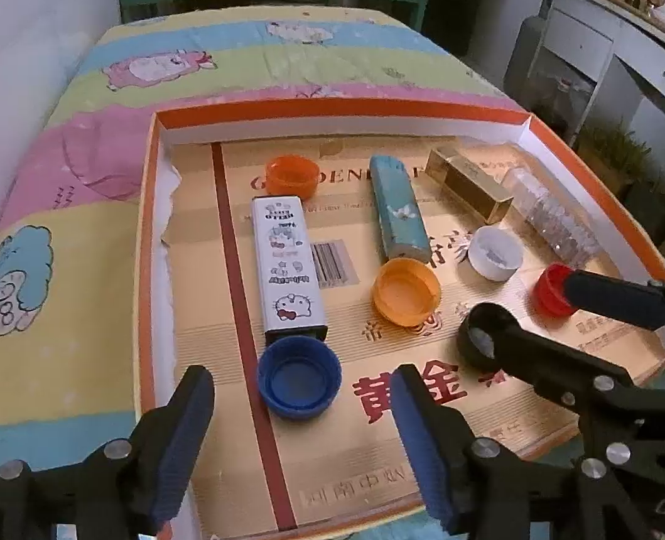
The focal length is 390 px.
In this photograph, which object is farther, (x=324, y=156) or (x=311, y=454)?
(x=324, y=156)

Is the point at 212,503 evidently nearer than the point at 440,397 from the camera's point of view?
Yes

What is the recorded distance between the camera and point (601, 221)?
0.773ft

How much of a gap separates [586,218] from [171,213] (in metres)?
0.284

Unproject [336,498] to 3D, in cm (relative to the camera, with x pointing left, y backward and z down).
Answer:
(-0.3, -11.8, 7.9)

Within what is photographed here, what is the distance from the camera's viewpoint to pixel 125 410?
0.125 meters

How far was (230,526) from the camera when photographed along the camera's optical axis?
0.346 feet

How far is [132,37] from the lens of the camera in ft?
1.329

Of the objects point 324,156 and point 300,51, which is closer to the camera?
point 324,156

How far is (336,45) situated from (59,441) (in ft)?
1.528

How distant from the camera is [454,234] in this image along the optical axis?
0.210 meters

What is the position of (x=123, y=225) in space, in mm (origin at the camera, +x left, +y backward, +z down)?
(111, -184, -24)

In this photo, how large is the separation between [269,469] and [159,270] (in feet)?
0.323

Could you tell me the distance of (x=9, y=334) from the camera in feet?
0.432

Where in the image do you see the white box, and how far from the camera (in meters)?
(287, 262), 0.165 meters

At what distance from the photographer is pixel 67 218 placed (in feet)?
0.596

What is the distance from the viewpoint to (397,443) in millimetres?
134

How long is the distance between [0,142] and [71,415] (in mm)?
219
